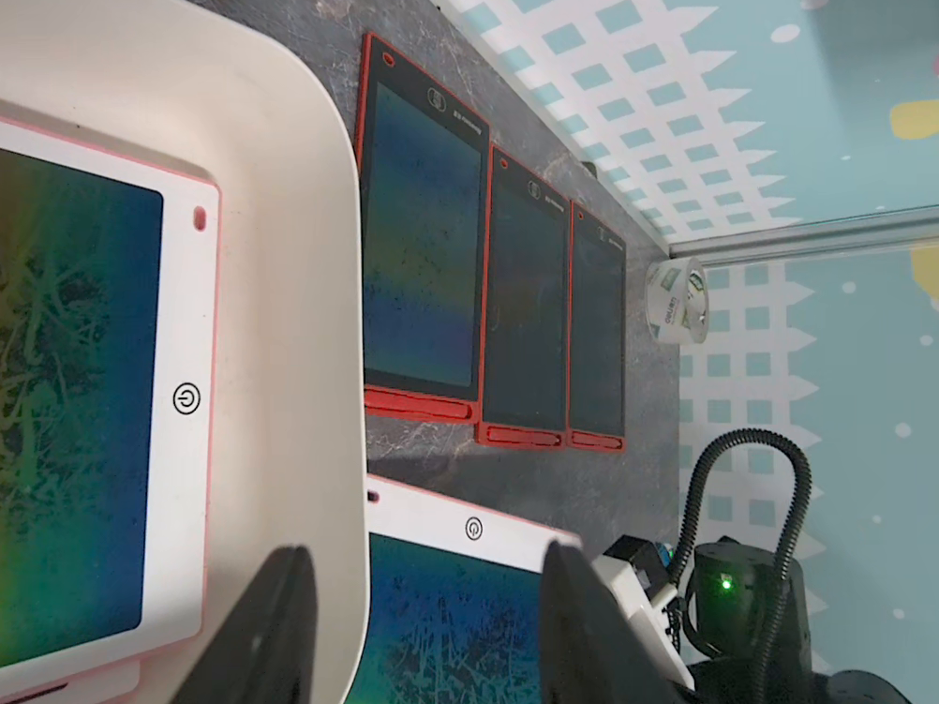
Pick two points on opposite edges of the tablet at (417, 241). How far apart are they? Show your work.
Physical size ≈ 24.0 cm
Opposite edges: (409, 418), (425, 72)
Apparent size = √((425 − 409)² + (418 − 72)²) = 346 px
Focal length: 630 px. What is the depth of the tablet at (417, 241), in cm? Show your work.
Depth = focal length × physical size ÷ apparent size = 630 × 24.0 ÷ 346 = 43.7 cm
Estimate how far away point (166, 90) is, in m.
0.248
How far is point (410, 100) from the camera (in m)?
0.453
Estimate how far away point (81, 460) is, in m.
0.239
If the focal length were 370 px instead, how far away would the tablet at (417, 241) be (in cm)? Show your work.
Depth = focal length × physical size ÷ apparent size = 370 × 24.0 ÷ 346 = 25.7 cm
